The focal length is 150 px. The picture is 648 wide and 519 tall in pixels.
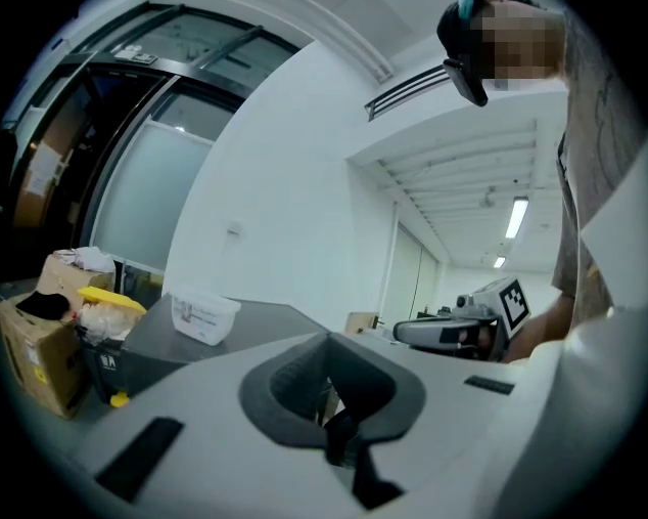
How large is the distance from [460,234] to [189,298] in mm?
4280

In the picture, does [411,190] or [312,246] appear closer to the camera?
[312,246]

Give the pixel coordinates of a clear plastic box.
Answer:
(202, 316)

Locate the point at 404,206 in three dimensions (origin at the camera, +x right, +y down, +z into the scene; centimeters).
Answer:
(133.7, -88.9, 232.5)

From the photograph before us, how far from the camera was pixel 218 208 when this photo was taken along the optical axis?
35.15 inches

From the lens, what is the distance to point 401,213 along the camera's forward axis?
2437 mm

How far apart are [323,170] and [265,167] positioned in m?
0.572

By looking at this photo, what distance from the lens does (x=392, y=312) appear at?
2630 mm

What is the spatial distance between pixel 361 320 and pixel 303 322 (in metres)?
1.406

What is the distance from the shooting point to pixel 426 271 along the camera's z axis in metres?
3.693

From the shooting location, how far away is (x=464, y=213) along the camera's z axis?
6.850ft

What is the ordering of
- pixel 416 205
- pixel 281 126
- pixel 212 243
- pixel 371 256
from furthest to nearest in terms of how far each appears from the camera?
pixel 416 205, pixel 371 256, pixel 281 126, pixel 212 243

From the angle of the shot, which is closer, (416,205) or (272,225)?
(272,225)

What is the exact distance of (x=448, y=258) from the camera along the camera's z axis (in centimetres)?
429.8

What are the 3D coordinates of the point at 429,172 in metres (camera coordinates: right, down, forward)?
(1.383, -1.141, 1.625)

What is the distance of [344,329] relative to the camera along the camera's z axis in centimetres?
167.8

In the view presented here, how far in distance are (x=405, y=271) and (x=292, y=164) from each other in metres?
2.710

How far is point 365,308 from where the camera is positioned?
74.28 inches
